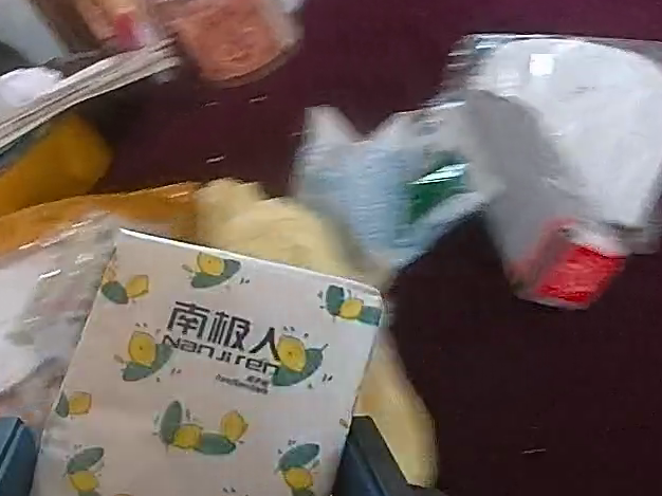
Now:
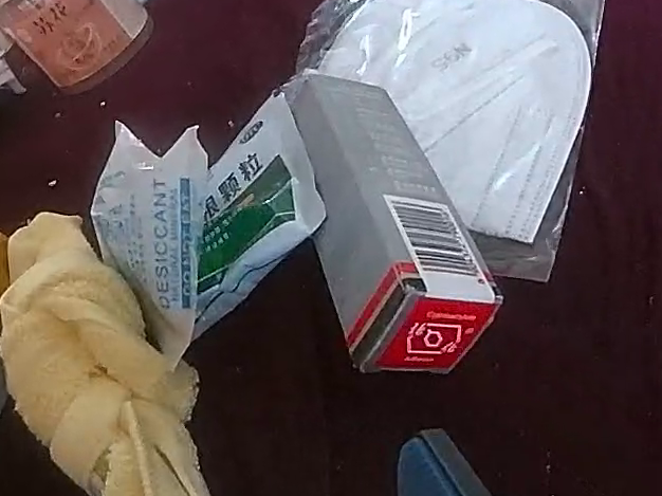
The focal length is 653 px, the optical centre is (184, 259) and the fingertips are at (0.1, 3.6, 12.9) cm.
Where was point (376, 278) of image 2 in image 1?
[539, 231]
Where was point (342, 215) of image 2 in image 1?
[511, 189]
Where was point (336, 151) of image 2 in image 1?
[503, 147]
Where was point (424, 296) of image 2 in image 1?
[576, 244]
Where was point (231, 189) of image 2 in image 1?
[414, 168]
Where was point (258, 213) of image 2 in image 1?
[439, 186]
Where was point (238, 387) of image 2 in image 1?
[417, 315]
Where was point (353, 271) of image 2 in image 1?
[519, 227]
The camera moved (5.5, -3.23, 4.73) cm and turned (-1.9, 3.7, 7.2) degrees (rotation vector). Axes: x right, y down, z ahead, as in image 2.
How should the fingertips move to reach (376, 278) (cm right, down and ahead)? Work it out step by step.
Match in image 1: (539, 231)
Lens distortion: too large to triangulate
Depth ≈ 13.9 cm
Right of the camera = (x − centre x) × depth ÷ focal length = (376 − 184) × 13.9 ÷ 653 = 4.1 cm
Down from the camera = (y − centre y) × depth ÷ focal length = (278 − 259) × 13.9 ÷ 653 = 0.4 cm
Offset = (right, down, depth) − fingertips = (4.1, 0.4, 13.9) − (0.1, 3.6, 12.9) = (4.0, -3.2, 1.0) cm
Between the fingers? no
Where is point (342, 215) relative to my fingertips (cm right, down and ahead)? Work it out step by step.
Match in image 1: (511, 189)
Lens distortion: too large to triangulate
Depth ≈ 15.9 cm
Right of the camera = (x − centre x) × depth ÷ focal length = (342 − 184) × 15.9 ÷ 653 = 3.8 cm
Down from the camera = (y − centre y) × depth ÷ focal length = (215 − 259) × 15.9 ÷ 653 = -1.1 cm
Offset = (right, down, depth) − fingertips = (3.8, -1.1, 15.9) − (0.1, 3.6, 12.9) = (3.7, -4.7, 3.0) cm
Between the fingers? no
